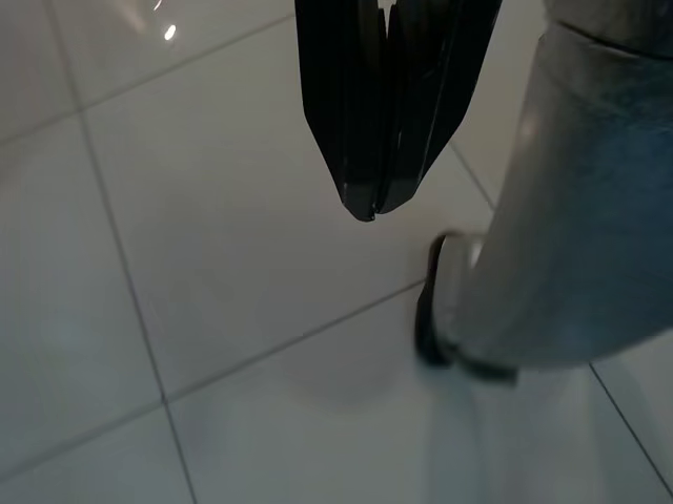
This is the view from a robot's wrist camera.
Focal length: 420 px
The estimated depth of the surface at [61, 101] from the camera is eight hundred twenty-six millimetres.
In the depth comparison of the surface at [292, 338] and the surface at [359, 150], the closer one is the surface at [359, 150].
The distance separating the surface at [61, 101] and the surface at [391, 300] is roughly seven hundred sixty-eight millimetres.
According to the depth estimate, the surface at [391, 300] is five hundred ninety-seven millimetres from the camera.
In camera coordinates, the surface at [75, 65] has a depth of eight hundred forty-one millimetres.
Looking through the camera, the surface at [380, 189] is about eighty-eight millimetres away.
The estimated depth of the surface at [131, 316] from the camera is six hundred thirty-nine millimetres.
